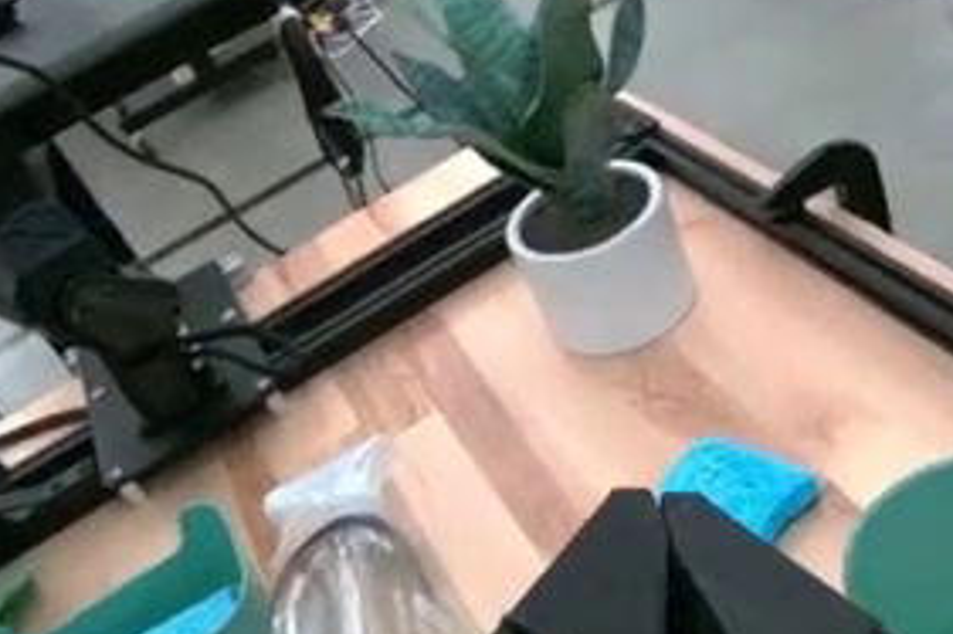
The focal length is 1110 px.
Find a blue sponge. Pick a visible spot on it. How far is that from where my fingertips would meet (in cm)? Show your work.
Where the fingertips would meet: at (663, 536), depth ≈ 10.9 cm
Blue sponge: at (764, 489), depth ≈ 51.1 cm
Ahead = object depth − fingertip depth = 51.1 − 10.9 = 40.2 cm
Right of the fingertips ≈ 8.6 cm
Down from the fingertips ≈ 4.7 cm
Total distance = √(ahead² + right² + down²) = √(40.2² + 8.6² + 4.7²) = 41.4 cm
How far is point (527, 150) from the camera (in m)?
0.576
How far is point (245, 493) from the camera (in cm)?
67.7
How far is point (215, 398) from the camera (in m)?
0.721
